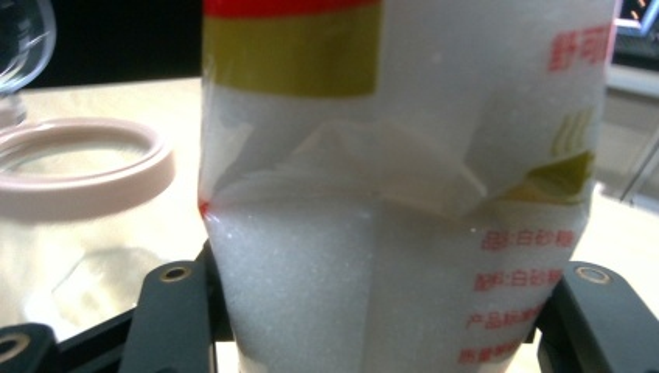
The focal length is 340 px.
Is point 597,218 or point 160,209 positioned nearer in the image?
point 160,209

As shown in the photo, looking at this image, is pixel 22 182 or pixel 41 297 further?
pixel 41 297

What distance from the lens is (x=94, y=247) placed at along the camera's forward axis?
0.727 feet

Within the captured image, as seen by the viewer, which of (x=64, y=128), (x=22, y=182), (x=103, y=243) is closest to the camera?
(x=22, y=182)

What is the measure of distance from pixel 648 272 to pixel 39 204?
46.0cm

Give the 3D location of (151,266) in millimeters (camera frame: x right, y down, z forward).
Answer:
(-114, 52, 216)

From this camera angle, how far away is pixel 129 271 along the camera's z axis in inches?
8.24

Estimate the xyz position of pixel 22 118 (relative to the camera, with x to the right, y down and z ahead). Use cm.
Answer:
(-33.1, -7.3, 36.2)

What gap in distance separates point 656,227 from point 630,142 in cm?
101.0

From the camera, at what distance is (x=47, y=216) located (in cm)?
13.4

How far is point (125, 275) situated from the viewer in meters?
0.206

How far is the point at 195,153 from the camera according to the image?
0.366 meters

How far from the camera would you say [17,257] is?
205 mm

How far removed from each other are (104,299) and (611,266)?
16.19 inches

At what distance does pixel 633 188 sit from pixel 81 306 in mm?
1603

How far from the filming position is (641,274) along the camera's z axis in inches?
12.31

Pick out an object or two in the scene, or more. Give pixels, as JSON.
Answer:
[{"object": "bag", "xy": [389, 156]}]

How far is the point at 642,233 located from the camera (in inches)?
15.28
